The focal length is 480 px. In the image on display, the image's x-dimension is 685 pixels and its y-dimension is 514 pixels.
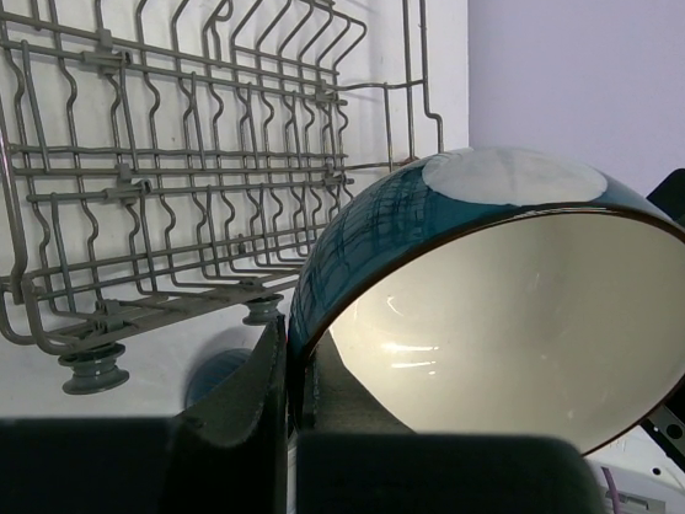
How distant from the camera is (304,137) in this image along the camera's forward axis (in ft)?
1.555

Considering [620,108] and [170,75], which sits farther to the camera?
[620,108]

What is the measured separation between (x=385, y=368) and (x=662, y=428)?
14.1cm

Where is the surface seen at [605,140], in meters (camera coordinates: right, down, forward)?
(0.410, -0.181, 0.769)

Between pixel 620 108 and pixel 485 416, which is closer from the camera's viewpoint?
pixel 485 416

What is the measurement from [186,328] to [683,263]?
1.069ft

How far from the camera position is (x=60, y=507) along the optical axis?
2.8 centimetres

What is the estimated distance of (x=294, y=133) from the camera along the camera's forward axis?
462 millimetres

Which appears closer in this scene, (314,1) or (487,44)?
(314,1)

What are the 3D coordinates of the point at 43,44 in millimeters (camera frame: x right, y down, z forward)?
(-175, -125, 277)

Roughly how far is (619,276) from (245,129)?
0.331 meters

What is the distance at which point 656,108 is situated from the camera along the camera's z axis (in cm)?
72.9

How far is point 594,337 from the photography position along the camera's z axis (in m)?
0.165

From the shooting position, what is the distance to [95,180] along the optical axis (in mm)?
303

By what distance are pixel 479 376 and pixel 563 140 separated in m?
0.734

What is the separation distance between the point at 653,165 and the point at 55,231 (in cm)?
79.4

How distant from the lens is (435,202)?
112 millimetres

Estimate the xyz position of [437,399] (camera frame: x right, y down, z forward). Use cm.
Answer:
(3.5, 5.2, 17.6)

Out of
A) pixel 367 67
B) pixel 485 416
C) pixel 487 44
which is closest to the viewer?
pixel 485 416

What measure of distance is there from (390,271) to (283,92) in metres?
0.376

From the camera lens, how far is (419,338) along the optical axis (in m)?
0.178

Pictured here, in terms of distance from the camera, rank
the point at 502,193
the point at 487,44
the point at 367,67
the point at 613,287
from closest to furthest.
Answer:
1. the point at 502,193
2. the point at 613,287
3. the point at 367,67
4. the point at 487,44

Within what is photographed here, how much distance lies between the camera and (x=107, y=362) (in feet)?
0.724
